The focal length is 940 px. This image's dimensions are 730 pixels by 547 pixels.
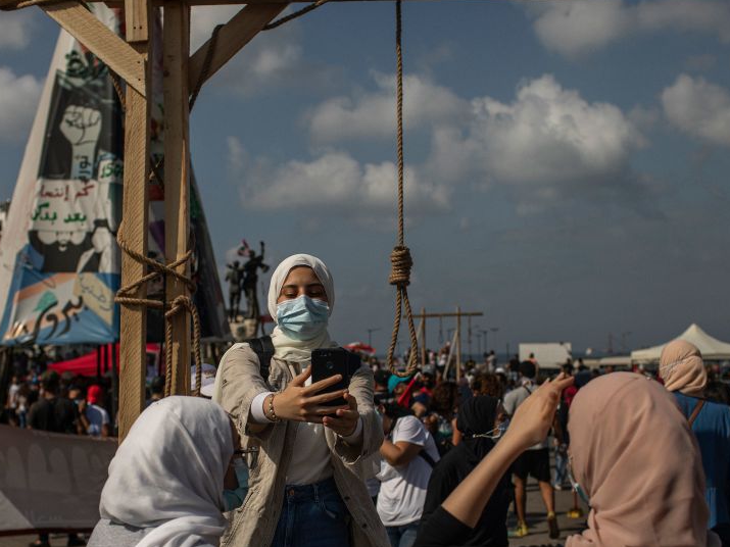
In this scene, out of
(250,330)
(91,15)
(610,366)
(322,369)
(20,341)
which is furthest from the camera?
(610,366)

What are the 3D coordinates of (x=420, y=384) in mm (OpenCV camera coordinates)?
(611, 1233, 10520)

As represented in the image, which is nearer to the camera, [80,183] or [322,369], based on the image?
[322,369]

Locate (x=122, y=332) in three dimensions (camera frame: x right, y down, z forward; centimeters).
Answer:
(-109, 26, 421)

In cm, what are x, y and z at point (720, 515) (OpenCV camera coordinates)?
(177, 121, 475)

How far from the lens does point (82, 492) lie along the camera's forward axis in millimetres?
8342

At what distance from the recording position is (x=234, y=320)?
26341 mm

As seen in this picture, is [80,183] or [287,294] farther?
[80,183]

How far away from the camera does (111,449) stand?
26.9 feet

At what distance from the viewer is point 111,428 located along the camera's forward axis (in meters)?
12.1

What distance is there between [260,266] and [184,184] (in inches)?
941

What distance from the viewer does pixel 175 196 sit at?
168 inches

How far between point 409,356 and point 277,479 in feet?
4.21

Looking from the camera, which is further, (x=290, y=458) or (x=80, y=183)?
(x=80, y=183)

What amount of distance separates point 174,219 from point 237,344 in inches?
39.6

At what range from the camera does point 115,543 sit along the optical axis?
2.22 meters

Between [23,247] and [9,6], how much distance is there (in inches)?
383

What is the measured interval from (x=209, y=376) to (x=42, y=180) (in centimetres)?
686

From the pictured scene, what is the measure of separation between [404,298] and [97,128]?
10.5 meters

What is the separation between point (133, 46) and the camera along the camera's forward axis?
4285 millimetres

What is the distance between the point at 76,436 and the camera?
27.4 feet

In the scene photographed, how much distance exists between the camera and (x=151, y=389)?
1275cm

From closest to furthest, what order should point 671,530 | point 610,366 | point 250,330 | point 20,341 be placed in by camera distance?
point 671,530 → point 20,341 → point 250,330 → point 610,366
